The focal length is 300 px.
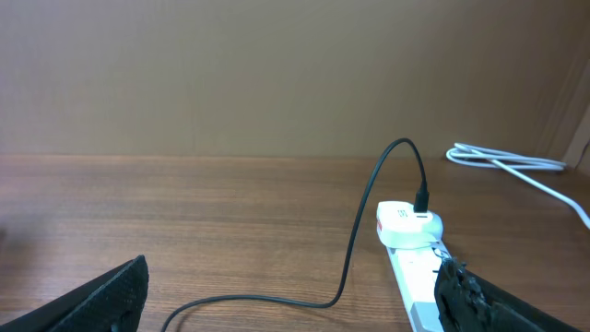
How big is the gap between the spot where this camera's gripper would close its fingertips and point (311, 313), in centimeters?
22.7

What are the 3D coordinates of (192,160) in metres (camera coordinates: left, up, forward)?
(0.209, 0.011, 0.623)

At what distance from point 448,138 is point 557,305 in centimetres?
37.5

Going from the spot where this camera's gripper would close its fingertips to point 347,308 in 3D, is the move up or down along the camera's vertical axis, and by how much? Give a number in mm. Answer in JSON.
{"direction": "down", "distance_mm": 108}

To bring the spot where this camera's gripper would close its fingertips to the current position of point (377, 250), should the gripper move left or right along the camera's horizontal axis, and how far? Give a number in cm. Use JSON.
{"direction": "right", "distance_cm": 10.6}

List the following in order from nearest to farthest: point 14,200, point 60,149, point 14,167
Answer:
point 14,200 < point 14,167 < point 60,149

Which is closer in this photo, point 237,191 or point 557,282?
point 557,282

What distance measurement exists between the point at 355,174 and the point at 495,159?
28.6cm

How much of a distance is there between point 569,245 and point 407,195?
207mm

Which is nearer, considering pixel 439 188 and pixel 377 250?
pixel 377 250

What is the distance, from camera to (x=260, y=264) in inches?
13.85

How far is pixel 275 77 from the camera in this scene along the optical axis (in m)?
0.57

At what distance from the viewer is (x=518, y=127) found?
596mm

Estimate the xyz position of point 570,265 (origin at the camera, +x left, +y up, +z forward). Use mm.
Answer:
(-327, -118, 349)

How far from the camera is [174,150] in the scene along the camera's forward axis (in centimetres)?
64.5

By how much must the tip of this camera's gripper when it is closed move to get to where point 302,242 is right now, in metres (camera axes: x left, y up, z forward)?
(-0.014, -0.065, 0.293)

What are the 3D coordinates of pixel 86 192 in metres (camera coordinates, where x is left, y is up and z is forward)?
(0.351, -0.046, 0.505)

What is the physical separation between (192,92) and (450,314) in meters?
0.59

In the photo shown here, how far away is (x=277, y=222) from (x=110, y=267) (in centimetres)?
21.1

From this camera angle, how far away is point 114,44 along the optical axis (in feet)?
1.81

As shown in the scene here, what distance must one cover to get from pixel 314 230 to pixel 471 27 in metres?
0.45

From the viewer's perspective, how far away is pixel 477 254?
36.4 cm

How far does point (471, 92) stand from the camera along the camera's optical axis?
57.0 centimetres

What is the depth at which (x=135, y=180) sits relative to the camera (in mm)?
543

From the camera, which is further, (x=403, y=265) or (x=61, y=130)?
(x=61, y=130)

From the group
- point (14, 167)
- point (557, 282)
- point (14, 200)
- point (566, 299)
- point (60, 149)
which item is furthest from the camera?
point (60, 149)

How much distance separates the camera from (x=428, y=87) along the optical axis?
0.57m
